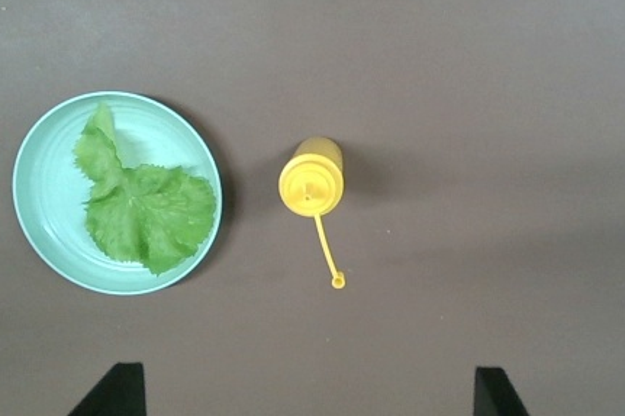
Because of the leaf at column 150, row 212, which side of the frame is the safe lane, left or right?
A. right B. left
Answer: A. right
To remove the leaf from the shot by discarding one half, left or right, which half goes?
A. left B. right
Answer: A. left
